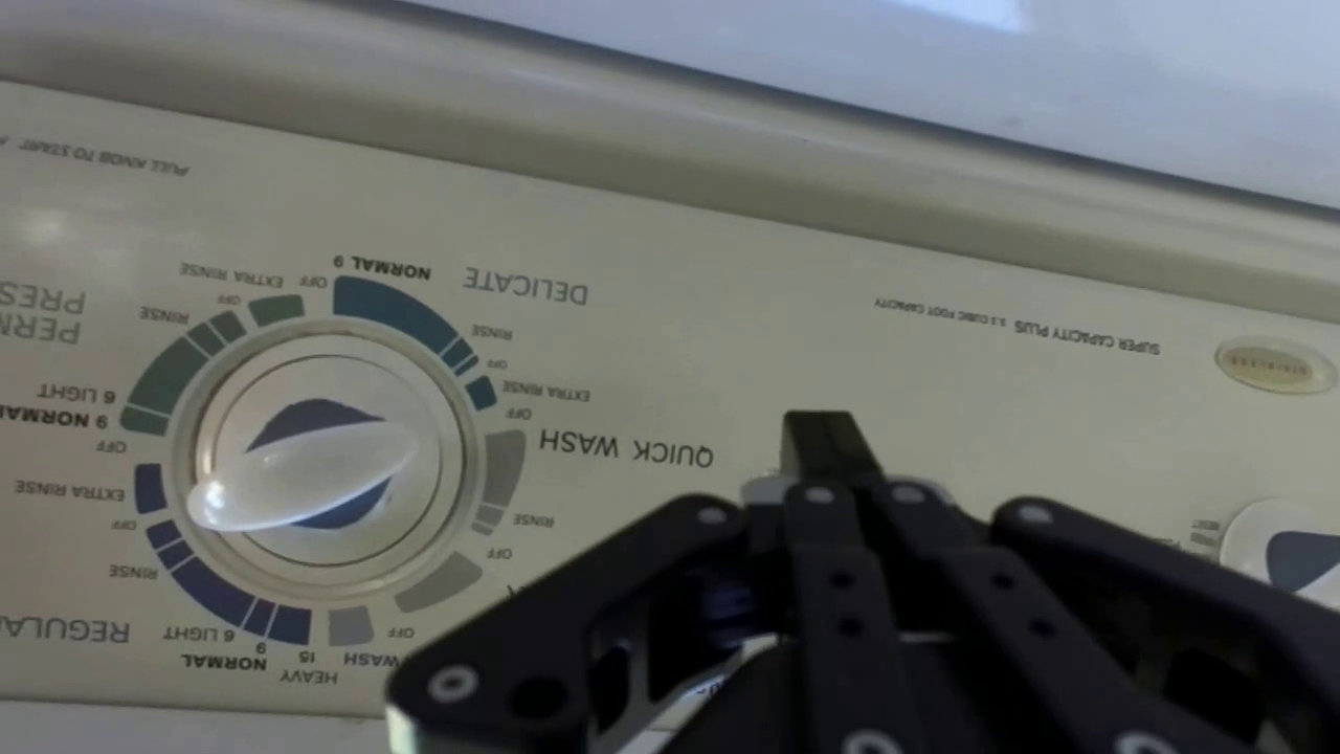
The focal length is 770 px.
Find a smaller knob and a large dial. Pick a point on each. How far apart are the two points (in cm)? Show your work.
Smaller knob: pixel (1283, 549), depth ≈ 23.9 cm
Large dial: pixel (325, 460), depth ≈ 16.5 cm
Difference in the image plane ≈ 26.7 cm
Depth difference = 23.9 - 16.5 = 7.4 cm
Total distance = √(difference in the image plane² + depth difference²) = √(26.7² + 7.4²) = 27.7 cm
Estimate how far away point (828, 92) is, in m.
0.215
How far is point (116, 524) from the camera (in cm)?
18.5
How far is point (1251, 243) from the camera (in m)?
0.263
